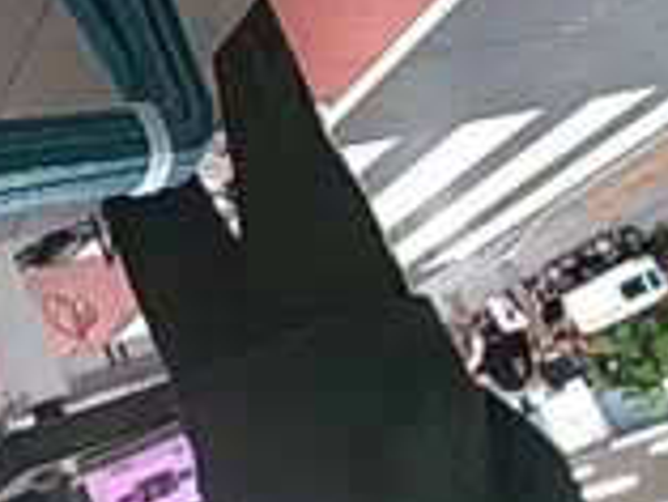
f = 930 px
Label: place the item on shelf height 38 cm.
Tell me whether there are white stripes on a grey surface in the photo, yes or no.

Yes, there are white stripes on a grey surface.

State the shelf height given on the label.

38 cm

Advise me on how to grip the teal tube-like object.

Close the gripper across its narrow width, away from the bend, and avoid squeezing too hard.

what depth is the point near 36,168 at
Give it in feet.

About 0.5 feet.

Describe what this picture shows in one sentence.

A tilted, blurry view shows a large black shape in front of what looks like a street scene with white road stripes, with teal tubing at the upper left and greenery at the right.

